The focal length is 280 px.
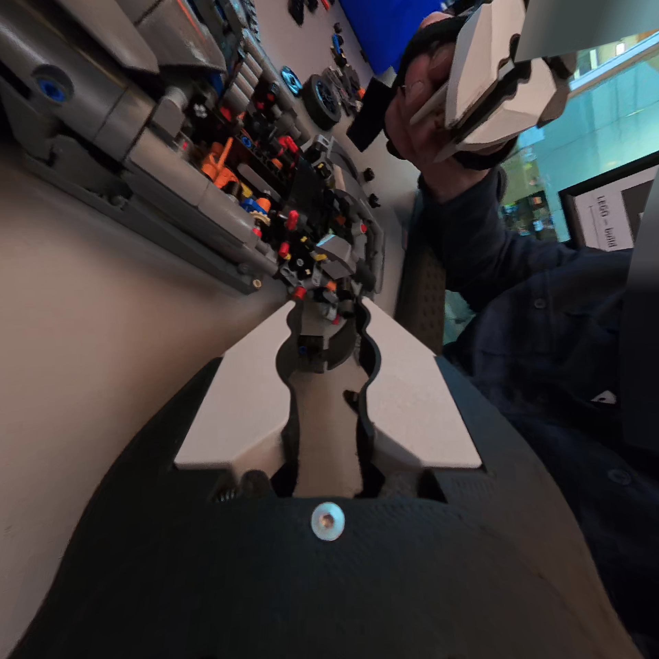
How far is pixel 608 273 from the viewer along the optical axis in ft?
1.160

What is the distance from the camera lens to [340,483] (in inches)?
8.00

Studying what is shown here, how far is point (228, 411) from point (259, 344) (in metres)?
0.030

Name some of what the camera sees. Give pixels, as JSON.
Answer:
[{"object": "grey Lego car", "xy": [199, 171]}]

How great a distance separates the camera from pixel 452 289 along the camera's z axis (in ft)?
1.651

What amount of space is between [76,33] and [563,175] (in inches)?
198.29

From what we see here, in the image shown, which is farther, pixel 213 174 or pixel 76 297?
pixel 213 174

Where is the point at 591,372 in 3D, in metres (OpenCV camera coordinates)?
(0.297, 0.048, 0.314)

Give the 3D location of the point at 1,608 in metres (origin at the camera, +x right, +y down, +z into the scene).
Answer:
(-0.100, 0.085, 0.085)

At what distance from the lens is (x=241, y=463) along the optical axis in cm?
6.3

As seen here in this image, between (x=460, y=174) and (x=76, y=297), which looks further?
(x=460, y=174)

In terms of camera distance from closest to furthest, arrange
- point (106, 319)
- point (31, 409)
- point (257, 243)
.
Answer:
point (31, 409) < point (106, 319) < point (257, 243)

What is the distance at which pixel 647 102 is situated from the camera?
10.080ft

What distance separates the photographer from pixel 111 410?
113mm

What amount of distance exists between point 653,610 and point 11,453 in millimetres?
435

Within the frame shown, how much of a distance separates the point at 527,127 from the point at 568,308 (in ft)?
0.989

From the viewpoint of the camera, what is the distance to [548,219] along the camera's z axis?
12.425 ft

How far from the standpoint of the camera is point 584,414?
303 millimetres
